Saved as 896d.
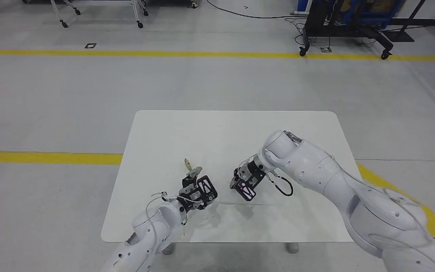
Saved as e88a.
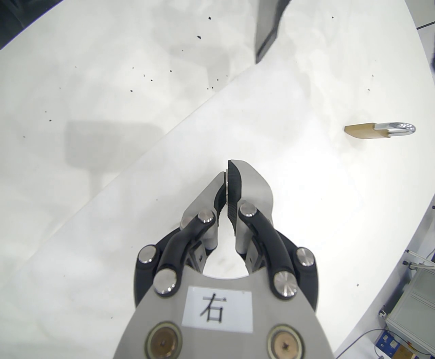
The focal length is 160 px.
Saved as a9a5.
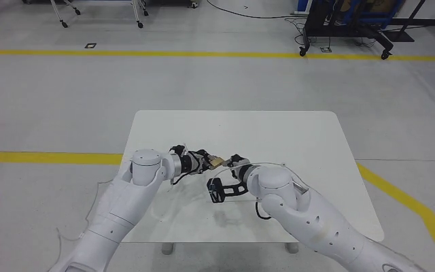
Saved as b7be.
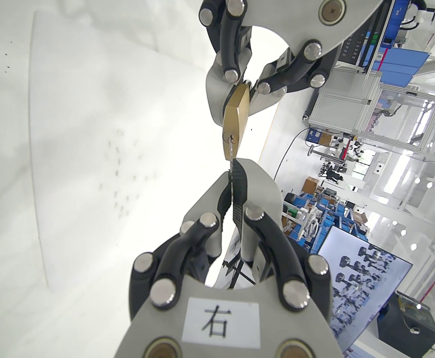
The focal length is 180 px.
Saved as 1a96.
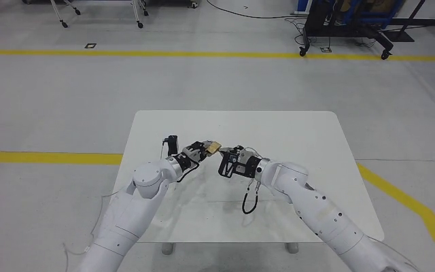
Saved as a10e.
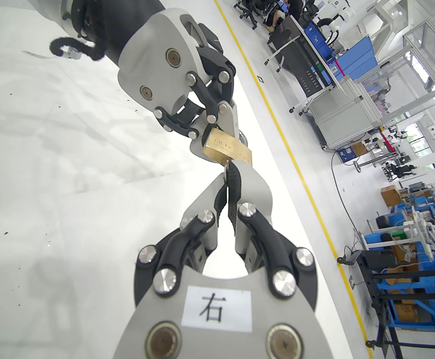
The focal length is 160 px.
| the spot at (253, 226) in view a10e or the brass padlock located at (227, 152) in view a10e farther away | brass padlock located at (227, 152) in view a10e |
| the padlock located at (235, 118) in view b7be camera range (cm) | 14.1 |
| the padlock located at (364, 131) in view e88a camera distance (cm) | 18.9 |
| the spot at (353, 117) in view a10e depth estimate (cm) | 249.9 |
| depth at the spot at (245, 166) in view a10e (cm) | 10.8 |
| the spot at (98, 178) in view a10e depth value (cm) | 21.7 |
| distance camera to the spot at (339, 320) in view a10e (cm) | 36.2 |
